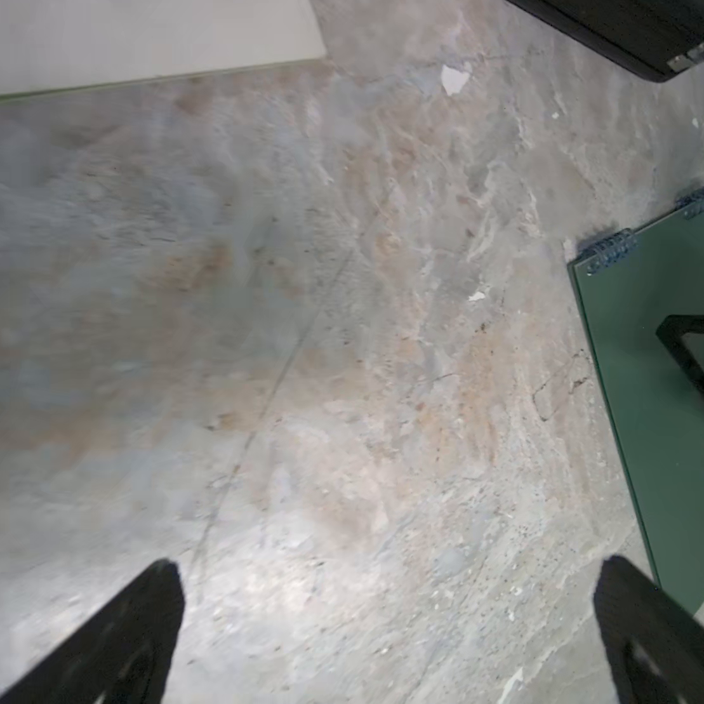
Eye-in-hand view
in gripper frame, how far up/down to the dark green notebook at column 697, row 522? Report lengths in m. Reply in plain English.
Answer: For the arm to point straight at the dark green notebook at column 697, row 522, its up/down shift in the tool frame is 0.181 m down.
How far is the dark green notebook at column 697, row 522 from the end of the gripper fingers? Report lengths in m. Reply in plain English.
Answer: The gap between the jaw tips and the dark green notebook at column 697, row 522 is about 0.341 m.
